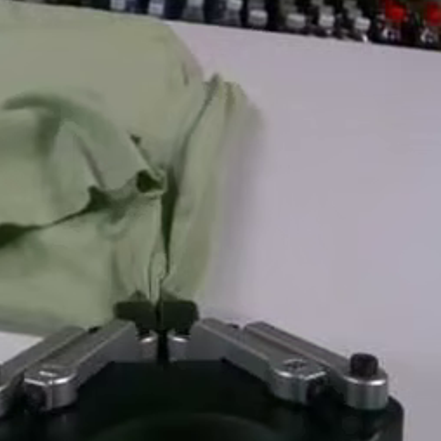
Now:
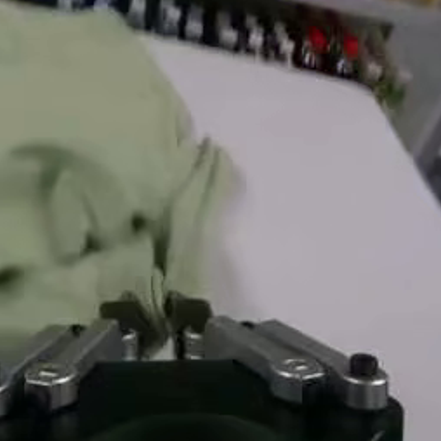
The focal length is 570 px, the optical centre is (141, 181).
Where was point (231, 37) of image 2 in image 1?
[299, 20]
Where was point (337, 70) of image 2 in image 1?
[420, 42]
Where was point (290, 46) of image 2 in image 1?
[365, 22]
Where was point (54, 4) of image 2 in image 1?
[107, 9]
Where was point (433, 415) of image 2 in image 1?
out of view
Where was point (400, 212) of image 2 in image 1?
out of view
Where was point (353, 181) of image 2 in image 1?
out of view
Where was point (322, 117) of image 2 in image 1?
out of view
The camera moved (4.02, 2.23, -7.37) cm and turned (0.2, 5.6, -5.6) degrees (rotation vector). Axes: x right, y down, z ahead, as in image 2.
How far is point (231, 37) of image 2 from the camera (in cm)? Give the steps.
Match in image 1: (299, 20)
Lens distortion: small
With the camera's turn undone = (299, 20) rotated by (-0.2, -5.6, 5.6) degrees = (255, 39)
Disparity in x = 255 − 231 = 24 px
Pixels from centre = 255 − 141 = 114 px
Depth = (focal length × move right − pixels from centre × move ahead) / disparity = (570 × 4.02 − 114 × (-7.37)) / 24 = (2291.4 − (-840.18)) / 24 = 3131.58 / 24 = 130.5 cm
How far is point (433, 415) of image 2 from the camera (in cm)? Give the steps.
Match in image 1: out of view, so can't triangulate
Depth ≈ 26.1 cm
